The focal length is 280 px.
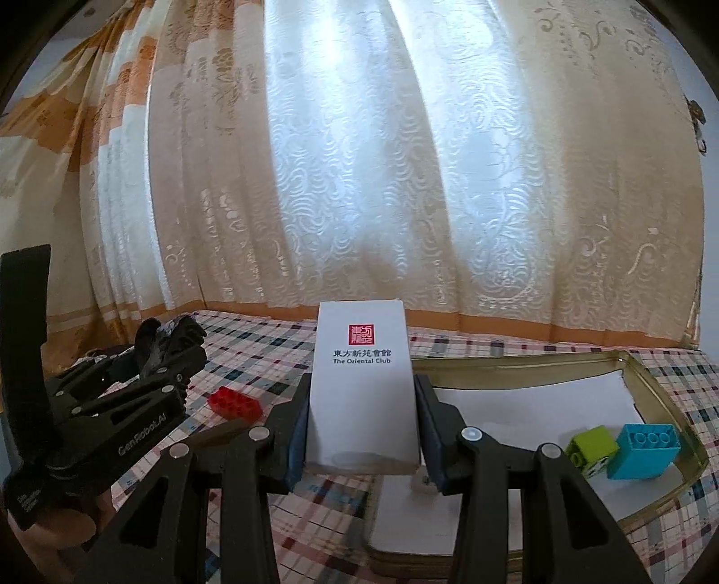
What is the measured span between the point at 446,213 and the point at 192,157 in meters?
0.543

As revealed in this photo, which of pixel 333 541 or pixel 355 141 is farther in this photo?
pixel 355 141

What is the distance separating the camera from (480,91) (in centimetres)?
24.7

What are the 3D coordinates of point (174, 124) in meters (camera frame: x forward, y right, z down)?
(0.429, -0.449, -0.441)

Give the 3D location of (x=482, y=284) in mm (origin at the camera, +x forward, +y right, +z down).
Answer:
(372, 173, -37)

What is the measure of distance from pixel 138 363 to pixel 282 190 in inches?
13.58

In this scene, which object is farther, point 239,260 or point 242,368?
point 239,260

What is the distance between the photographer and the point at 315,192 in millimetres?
415

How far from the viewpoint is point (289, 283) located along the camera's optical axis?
0.495 metres

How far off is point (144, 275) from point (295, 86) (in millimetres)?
670

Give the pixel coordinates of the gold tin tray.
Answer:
(656, 390)

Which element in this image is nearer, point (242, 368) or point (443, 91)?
point (443, 91)

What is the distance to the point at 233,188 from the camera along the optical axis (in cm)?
45.6

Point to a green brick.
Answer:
(591, 447)

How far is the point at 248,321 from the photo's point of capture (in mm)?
544

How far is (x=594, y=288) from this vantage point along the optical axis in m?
0.295

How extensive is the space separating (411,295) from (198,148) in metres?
0.539

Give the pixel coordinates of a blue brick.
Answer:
(645, 452)

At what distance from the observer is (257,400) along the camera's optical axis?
0.302 meters

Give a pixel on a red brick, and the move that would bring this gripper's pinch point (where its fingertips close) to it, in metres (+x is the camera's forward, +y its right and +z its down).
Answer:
(236, 404), offset (0.138, -0.139, 0.068)

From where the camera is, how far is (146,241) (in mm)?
595
